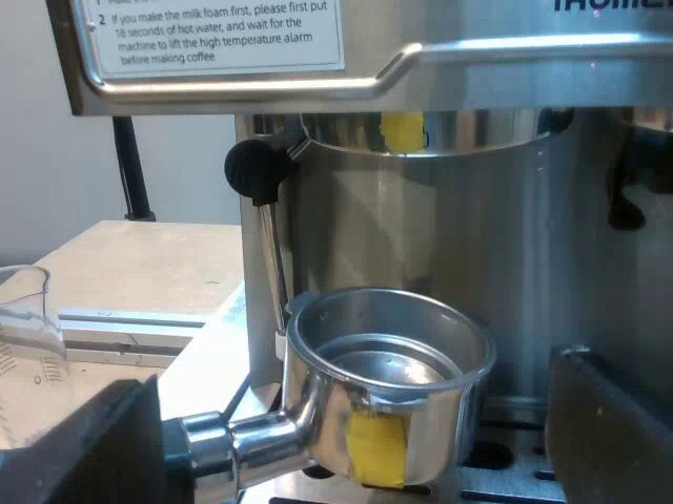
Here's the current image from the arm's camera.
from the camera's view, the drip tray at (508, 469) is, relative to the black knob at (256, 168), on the right.
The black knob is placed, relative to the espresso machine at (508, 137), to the left in this shot.
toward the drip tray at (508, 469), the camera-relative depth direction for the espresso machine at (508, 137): farther
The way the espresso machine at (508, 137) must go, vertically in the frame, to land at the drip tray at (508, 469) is down.
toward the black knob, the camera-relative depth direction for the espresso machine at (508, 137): farther
